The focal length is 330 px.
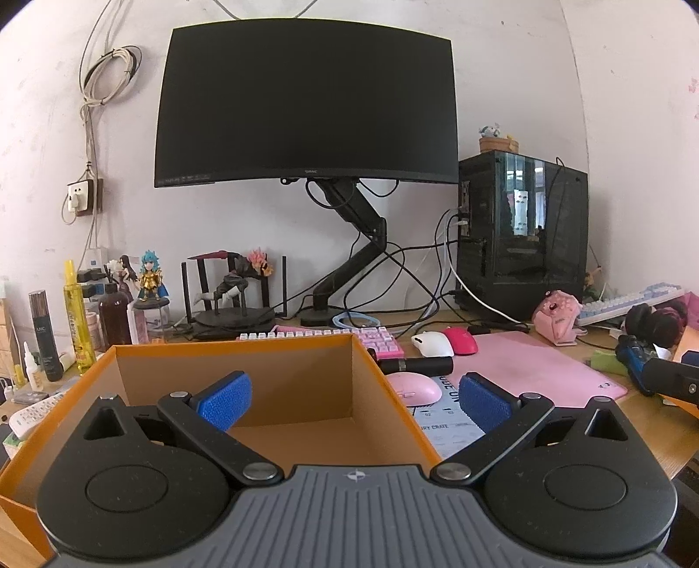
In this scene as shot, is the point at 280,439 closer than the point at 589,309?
Yes

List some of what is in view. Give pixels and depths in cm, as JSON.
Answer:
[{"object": "black computer tower", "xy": [522, 232], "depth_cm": 73.3}, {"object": "open orange box", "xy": [385, 393], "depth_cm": 25.6}, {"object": "dark monitor", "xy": [306, 105], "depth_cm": 50.6}]

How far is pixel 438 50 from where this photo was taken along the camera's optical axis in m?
0.524

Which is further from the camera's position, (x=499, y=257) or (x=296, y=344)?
(x=499, y=257)

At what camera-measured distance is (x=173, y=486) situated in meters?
0.049

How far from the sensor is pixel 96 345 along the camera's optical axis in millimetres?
481

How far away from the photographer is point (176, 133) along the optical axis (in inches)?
18.16

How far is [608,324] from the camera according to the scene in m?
0.690

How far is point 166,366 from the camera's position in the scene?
311mm

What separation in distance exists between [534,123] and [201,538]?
3.899 feet

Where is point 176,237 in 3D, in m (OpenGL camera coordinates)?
(-0.466, 0.156, -0.730)

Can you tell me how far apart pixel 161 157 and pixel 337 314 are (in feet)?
1.727

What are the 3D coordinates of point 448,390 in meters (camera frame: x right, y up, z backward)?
(0.130, -0.135, -0.454)

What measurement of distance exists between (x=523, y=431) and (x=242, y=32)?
0.697 meters

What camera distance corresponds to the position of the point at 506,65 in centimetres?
78.9

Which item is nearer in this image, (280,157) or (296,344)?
(296,344)

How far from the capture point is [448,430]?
357mm

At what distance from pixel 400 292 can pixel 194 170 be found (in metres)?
0.596
